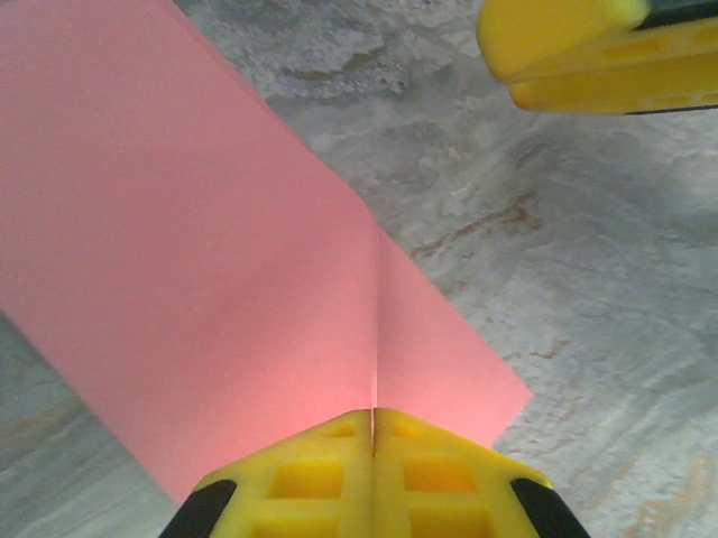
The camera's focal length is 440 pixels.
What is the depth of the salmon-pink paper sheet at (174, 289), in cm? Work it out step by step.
Actual span ≈ 9.9 cm
Edge pixels: (72, 383), (317, 160)
Span in pixels = √((317 - 72)² + (383 - 160)²) = 331 px
Distance from the camera = focal length · actual span / span in pixels = 440 · 9.9 / 331 = 13.2 cm
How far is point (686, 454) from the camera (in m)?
0.155
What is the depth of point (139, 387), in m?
0.124
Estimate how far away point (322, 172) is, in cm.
14.8
